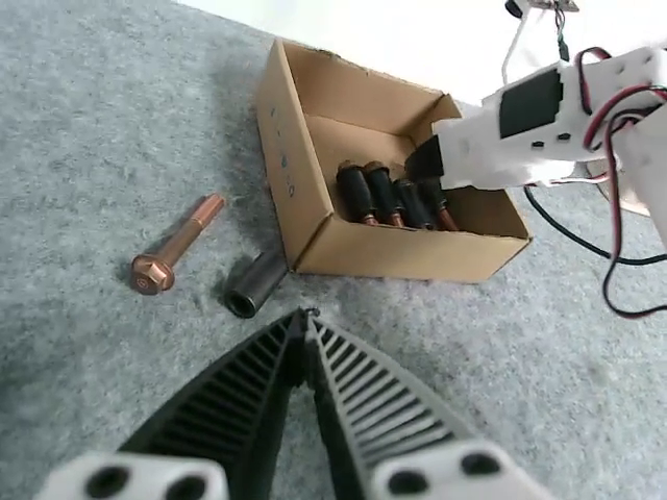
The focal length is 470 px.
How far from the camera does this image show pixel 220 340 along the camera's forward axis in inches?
8.67

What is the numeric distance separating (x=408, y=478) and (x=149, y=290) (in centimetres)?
17.1

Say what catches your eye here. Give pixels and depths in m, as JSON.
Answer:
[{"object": "dark sleeve", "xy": [255, 286], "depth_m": 0.230}, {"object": "cardboard box", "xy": [417, 255], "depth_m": 0.278}, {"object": "copper bolt", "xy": [177, 245], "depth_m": 0.231}]

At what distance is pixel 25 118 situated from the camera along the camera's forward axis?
0.25 metres

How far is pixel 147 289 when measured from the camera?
214 millimetres

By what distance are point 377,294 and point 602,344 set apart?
0.621ft

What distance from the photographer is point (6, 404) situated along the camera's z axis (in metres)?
0.17

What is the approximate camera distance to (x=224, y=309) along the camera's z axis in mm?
231

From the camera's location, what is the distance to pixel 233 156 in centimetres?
30.2

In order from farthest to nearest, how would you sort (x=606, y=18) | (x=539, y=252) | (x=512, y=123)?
(x=606, y=18) → (x=539, y=252) → (x=512, y=123)

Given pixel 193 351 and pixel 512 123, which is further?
pixel 512 123

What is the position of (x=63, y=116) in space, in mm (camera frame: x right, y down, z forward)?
(-150, -74, 262)

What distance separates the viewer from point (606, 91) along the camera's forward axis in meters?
0.21

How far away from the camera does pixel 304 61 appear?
0.33m

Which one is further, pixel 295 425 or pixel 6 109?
pixel 6 109

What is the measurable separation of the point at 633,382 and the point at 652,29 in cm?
38.5

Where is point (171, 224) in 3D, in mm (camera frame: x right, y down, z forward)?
(-85, -13, 248)

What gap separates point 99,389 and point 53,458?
0.03 m
